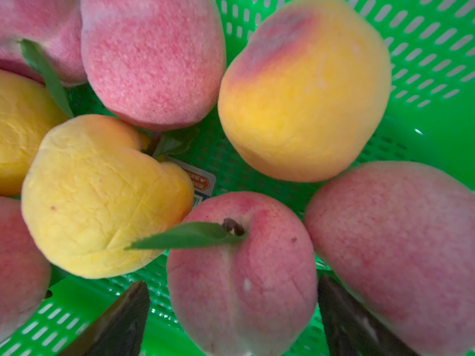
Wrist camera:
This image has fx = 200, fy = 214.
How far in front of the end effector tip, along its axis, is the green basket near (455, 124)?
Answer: Close to 6.0 cm.
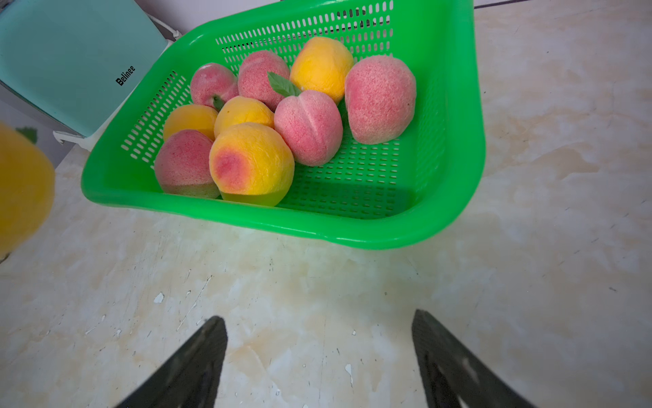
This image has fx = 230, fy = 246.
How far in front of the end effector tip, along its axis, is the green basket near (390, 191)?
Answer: Close to 15.2 cm.
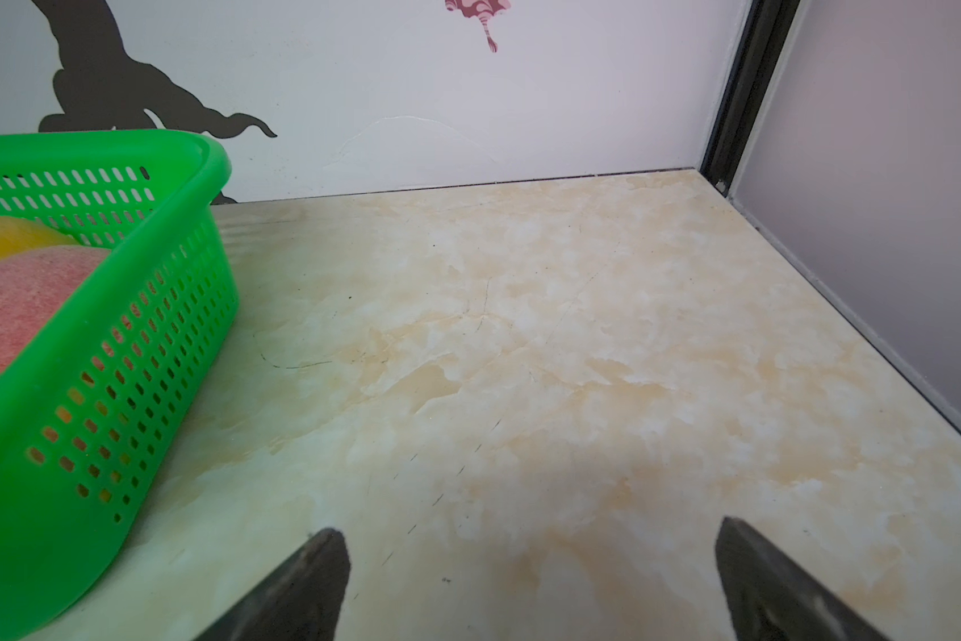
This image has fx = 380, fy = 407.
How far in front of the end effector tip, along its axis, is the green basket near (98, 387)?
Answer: Close to 6.1 cm.
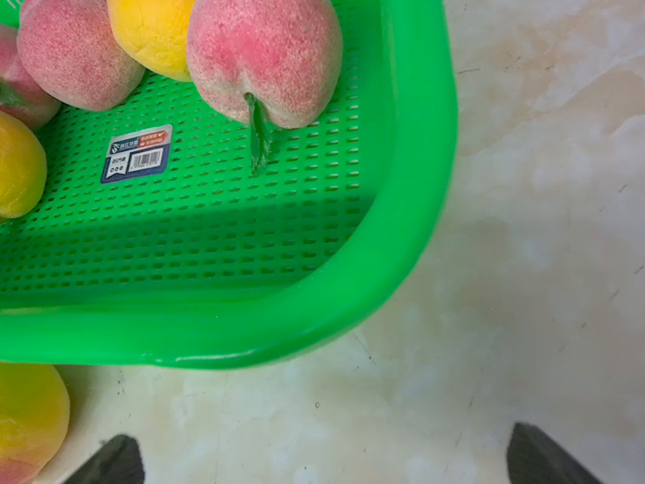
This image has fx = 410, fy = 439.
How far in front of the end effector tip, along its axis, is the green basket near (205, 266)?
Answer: Close to 13.4 cm.
